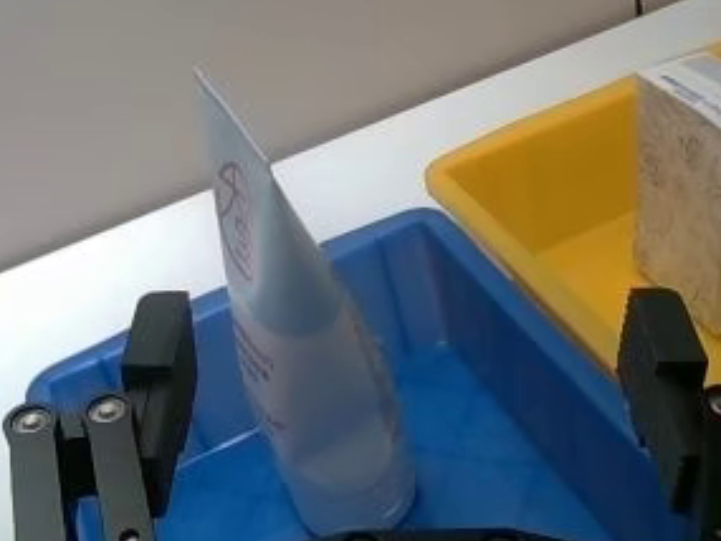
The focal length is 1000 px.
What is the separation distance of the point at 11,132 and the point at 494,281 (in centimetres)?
28.1

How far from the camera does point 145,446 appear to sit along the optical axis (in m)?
0.153

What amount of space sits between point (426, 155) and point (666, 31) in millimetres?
203

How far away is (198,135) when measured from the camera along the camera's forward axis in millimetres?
566

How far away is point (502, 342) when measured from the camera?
1.214ft

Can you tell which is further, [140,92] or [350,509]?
[140,92]

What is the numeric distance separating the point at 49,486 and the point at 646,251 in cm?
33.7

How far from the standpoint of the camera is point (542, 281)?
0.360m

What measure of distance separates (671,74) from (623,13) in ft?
1.033

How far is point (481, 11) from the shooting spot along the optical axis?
61.4 cm

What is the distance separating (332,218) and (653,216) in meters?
0.188

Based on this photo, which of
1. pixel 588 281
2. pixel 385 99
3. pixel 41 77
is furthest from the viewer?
pixel 385 99

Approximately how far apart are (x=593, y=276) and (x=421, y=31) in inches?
8.54

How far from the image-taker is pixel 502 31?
0.629 metres

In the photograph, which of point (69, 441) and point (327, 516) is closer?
point (69, 441)

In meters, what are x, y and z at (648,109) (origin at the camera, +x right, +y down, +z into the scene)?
(0.112, -0.063, 0.382)

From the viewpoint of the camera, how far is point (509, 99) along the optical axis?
0.610 meters

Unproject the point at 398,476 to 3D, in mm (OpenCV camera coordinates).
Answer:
(12, 66, 328)

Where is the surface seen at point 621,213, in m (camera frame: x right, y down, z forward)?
(0.128, -0.028, 0.487)

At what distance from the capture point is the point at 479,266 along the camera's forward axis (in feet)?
1.239

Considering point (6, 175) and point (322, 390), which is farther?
point (6, 175)

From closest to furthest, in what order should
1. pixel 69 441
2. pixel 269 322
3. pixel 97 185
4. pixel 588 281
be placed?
pixel 69 441 < pixel 269 322 < pixel 588 281 < pixel 97 185

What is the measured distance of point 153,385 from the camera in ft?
0.535
